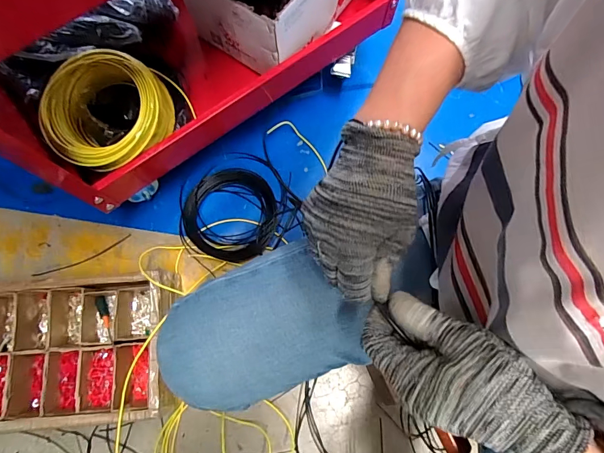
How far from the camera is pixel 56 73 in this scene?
0.60 meters

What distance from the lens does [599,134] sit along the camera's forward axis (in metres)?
0.17

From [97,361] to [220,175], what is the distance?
16.86 inches

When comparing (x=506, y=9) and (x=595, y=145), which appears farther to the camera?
(x=506, y=9)

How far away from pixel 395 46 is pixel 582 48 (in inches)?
4.83

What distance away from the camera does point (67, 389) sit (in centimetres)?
64.4

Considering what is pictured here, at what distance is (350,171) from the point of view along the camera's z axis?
0.26 m

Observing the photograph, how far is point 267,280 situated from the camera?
33.2 cm

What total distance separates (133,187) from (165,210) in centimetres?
15.3

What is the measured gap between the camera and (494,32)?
0.832 feet

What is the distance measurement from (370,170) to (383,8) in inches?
25.08

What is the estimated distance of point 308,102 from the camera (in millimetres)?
830

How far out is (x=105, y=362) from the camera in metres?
0.65

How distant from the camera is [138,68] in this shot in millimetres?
592

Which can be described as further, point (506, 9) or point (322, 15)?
point (322, 15)

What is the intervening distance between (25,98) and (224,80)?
0.35 m

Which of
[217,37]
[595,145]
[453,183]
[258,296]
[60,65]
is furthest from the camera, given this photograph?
[217,37]

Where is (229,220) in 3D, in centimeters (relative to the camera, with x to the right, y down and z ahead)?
(-15.9, -1.4, 79.6)

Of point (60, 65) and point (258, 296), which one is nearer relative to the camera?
point (258, 296)

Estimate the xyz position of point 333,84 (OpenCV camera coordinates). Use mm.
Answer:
(71, -324, 832)

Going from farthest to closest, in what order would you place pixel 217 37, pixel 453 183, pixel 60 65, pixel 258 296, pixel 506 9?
pixel 217 37, pixel 60 65, pixel 453 183, pixel 258 296, pixel 506 9

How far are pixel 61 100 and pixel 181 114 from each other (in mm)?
195

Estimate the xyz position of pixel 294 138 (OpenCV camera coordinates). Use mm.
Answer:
(-17, -203, 841)
